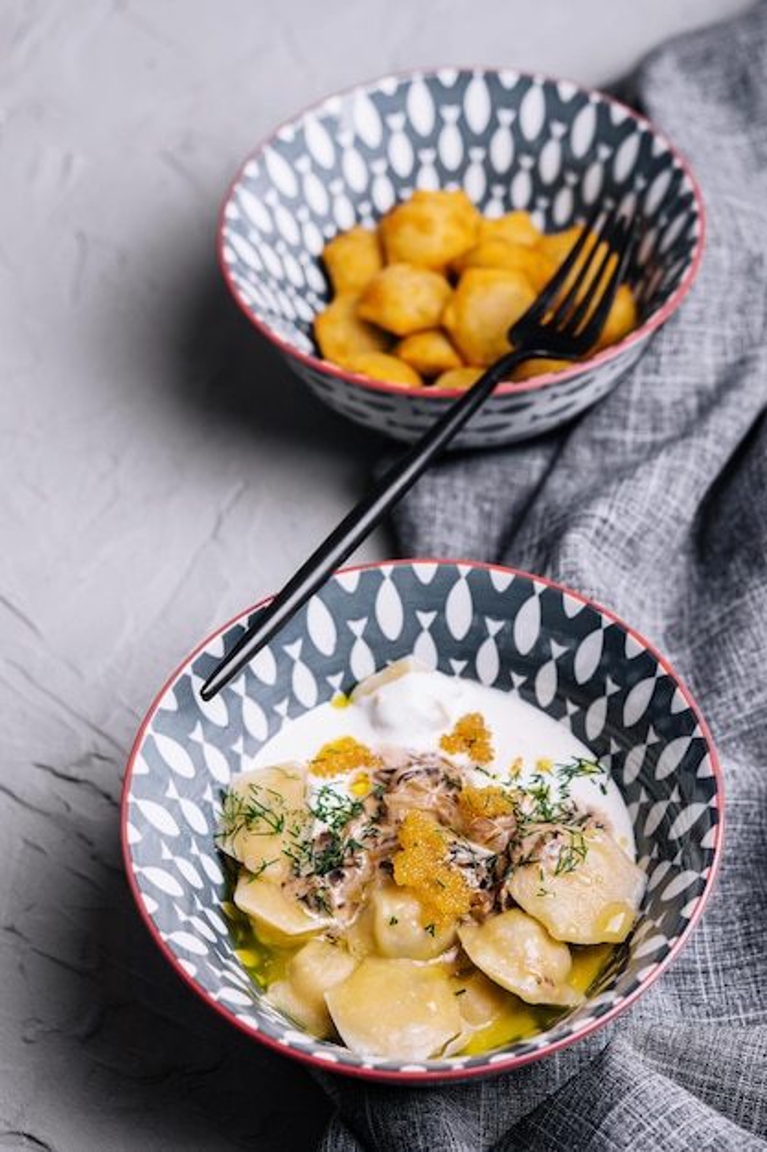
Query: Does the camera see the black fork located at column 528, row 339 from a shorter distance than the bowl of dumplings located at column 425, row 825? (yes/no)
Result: no
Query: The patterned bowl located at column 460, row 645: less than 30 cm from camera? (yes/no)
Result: no
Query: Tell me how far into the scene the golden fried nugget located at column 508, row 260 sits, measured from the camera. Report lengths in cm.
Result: The distance from the camera to the golden fried nugget located at column 508, row 260 is 67.3 cm.
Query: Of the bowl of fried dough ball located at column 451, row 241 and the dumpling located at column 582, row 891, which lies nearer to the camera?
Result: Between the bowl of fried dough ball located at column 451, row 241 and the dumpling located at column 582, row 891, the one more in the foreground is the dumpling.
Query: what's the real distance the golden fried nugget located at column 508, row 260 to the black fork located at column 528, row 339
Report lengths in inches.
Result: The distance of the golden fried nugget located at column 508, row 260 from the black fork located at column 528, row 339 is about 1.5 in.
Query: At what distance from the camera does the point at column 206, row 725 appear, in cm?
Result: The point at column 206, row 725 lies at roughly 57.5 cm from the camera.
